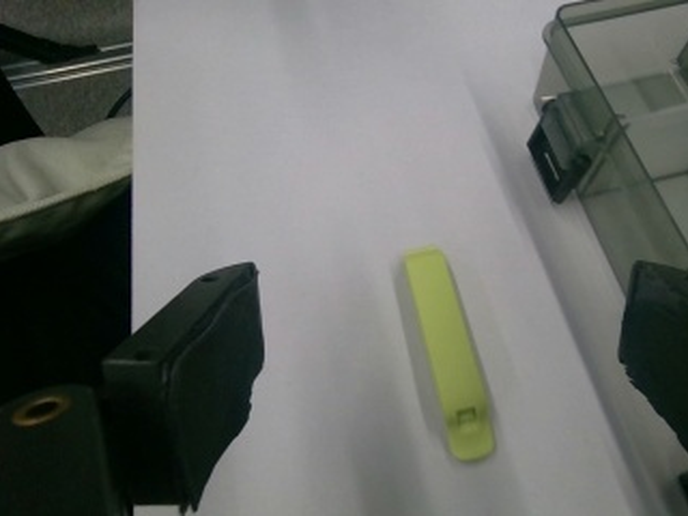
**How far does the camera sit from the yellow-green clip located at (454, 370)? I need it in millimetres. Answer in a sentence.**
The range from the camera to the yellow-green clip located at (454, 370) is 139 mm.

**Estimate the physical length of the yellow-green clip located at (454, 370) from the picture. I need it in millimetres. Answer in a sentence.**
In the real world, the longest dimension of the yellow-green clip located at (454, 370) is about 67 mm.

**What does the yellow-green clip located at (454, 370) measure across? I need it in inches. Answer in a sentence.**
The real-world width of the yellow-green clip located at (454, 370) is close to 0.5 in.

